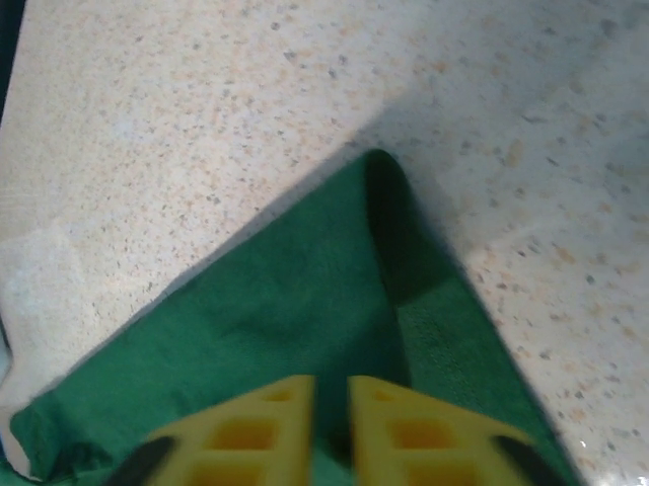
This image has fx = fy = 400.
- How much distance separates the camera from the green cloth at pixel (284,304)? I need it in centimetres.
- The camera is 18.4 centimetres from the green cloth at pixel (284,304).
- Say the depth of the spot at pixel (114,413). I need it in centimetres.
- 33.5 centimetres, roughly.
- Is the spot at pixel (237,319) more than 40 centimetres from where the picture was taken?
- No.
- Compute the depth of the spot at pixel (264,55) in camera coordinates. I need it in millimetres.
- The spot at pixel (264,55) sits about 175 millimetres away.
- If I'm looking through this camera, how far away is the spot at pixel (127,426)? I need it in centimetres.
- 32.2 centimetres.
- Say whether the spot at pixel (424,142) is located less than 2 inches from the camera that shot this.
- No.
